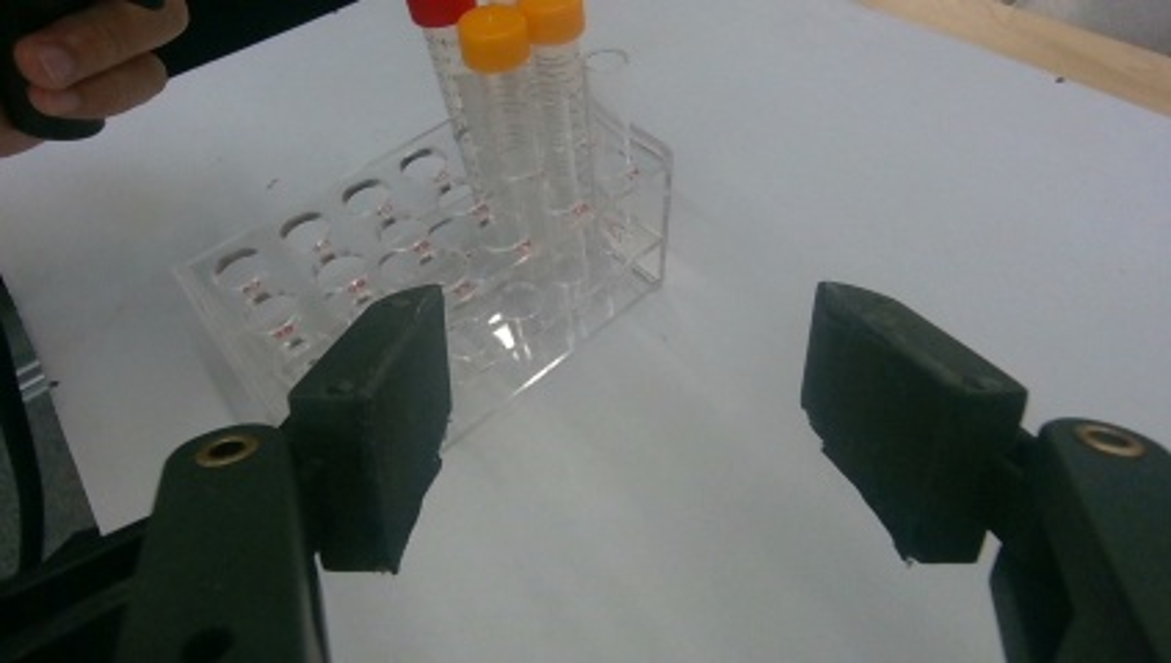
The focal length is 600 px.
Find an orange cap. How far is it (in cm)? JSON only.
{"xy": [492, 31], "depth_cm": 17.2}
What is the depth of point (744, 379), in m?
0.238
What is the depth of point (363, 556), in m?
0.075
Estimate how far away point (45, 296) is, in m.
0.288
